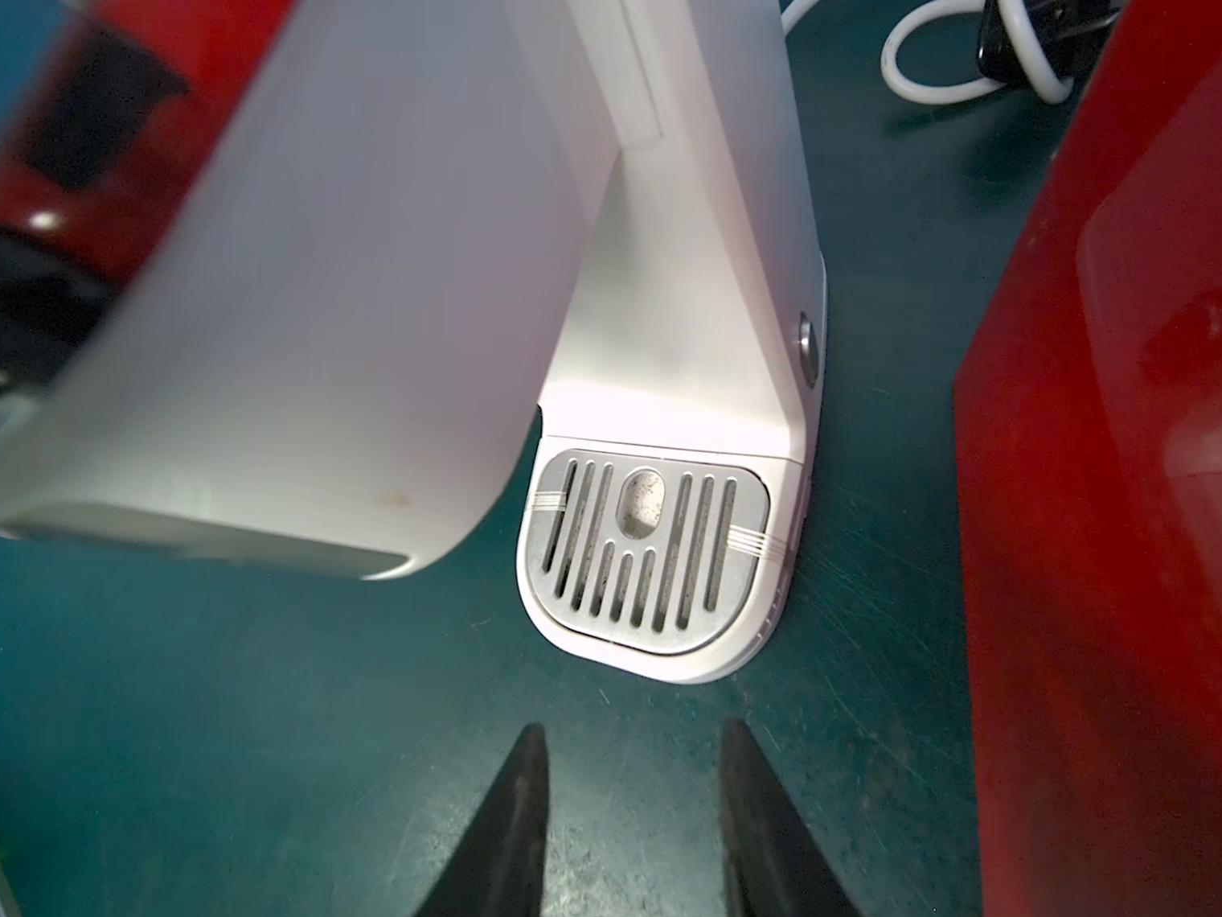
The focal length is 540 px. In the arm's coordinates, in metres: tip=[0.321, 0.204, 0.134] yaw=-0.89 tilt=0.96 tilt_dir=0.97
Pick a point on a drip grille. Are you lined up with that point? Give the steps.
Drip grille: at (644, 553)
Going straight down, the gripper lands at: (749, 757)
Error right in the picture ≈ -0.030 m
Error up in the picture ≈ 0.068 m
Picture right, in the arm's axes = (cos(yaw), sin(yaw)) = (cos(-0.89), sin(-0.89)) = (0.629, -0.777)
Picture up, in the arm's axes = (-sin(yaw), cos(yaw)) = (0.777, 0.629)
Move = error right × picture right + error up × picture up = -0.030 × (0.629, -0.777) + 0.068 × (0.777, 0.629) = (0.034, 0.066) m
Target = tip + move = (0.321, 0.204) + (0.034, 0.066) = (0.355, 0.270) m
Length of the move = √(0.034² + 0.066²) = 0.074 m
Lined up (within 0.02 m)? 0.074 ≥ 0.02, so no
